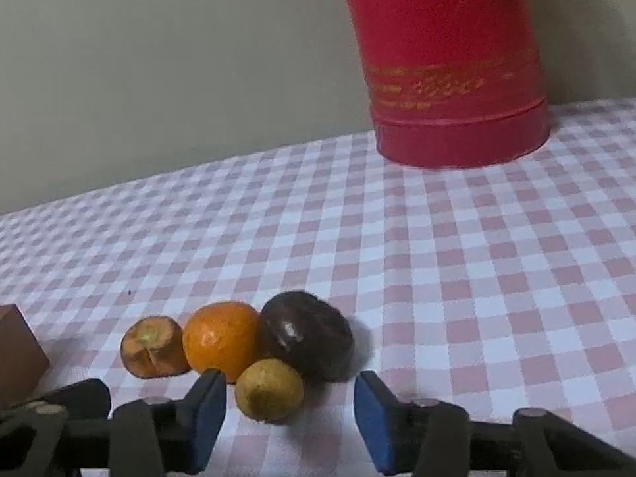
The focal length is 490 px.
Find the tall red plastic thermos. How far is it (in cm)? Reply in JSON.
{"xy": [439, 14], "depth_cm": 28.6}
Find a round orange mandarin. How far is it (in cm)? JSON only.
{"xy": [221, 344], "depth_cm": 20.3}
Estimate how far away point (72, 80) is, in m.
0.510
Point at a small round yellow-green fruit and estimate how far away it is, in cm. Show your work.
Location: (270, 389)
Opposite edges: (269, 359), (269, 423)
Size in the image = 423 - 359 = 64 px
True size ~ 2.5 cm
Depth = focal length * true size / size in the image = 490 * 2.5 / 64 = 19.1 cm
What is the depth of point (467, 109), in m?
0.316
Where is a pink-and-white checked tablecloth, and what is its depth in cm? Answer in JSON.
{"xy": [564, 279], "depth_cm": 21.2}
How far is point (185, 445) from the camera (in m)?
0.096
